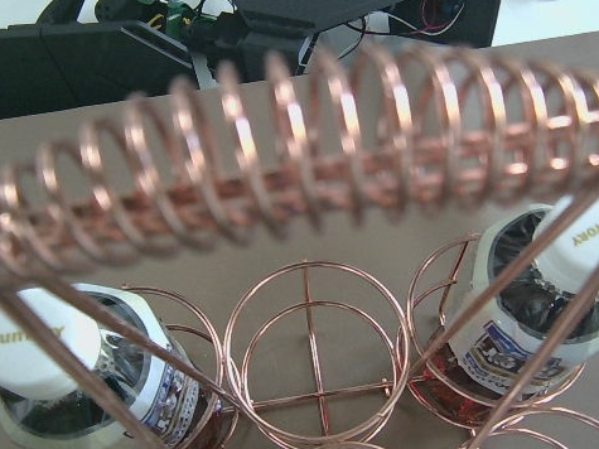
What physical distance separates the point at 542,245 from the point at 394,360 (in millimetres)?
208

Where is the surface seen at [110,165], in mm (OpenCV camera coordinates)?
(-145, -45, 461)

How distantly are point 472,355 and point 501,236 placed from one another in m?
0.058

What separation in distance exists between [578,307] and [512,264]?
0.038 m

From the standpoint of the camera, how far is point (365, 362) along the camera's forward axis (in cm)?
37.9

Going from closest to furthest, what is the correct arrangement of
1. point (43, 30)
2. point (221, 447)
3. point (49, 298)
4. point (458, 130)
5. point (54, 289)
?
point (458, 130) < point (54, 289) < point (49, 298) < point (221, 447) < point (43, 30)

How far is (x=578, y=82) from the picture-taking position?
71mm

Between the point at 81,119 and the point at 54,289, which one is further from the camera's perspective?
the point at 81,119

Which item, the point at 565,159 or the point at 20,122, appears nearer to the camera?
the point at 565,159

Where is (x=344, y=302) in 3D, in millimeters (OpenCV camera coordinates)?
(31, 53, 399)

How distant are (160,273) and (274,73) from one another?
14.13 inches

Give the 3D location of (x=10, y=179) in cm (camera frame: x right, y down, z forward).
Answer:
(-3.3, -0.5, 7.0)

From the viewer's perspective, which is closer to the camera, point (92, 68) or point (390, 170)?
point (390, 170)

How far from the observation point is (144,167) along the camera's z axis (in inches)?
2.69

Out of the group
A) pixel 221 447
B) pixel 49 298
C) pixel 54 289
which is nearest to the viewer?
pixel 54 289

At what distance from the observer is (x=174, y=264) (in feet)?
1.366

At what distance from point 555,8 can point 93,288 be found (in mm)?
641

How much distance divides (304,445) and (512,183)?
32.4 centimetres

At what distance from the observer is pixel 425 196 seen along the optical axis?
0.239 feet

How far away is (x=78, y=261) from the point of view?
0.232 feet

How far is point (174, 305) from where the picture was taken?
0.401m

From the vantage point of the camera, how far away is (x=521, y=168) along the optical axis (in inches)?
2.83

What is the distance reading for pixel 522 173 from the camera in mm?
72
